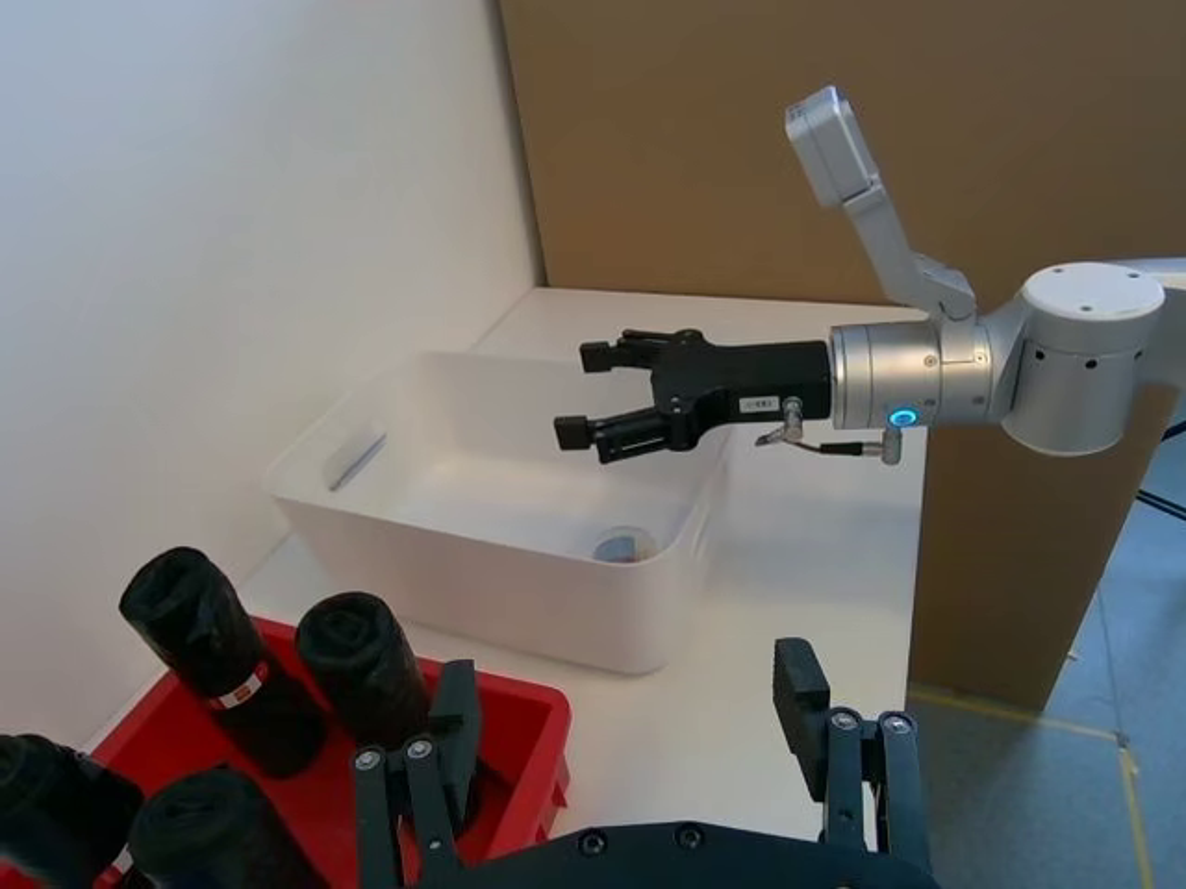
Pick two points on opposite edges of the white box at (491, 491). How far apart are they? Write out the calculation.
True size ≈ 21.7 cm
Endpoints: (462, 633), (520, 360)
Apparent size = √((520 − 462)² + (633 − 360)²) = 279 px
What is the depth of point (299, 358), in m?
0.61
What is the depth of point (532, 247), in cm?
96.0
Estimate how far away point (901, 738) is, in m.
0.15
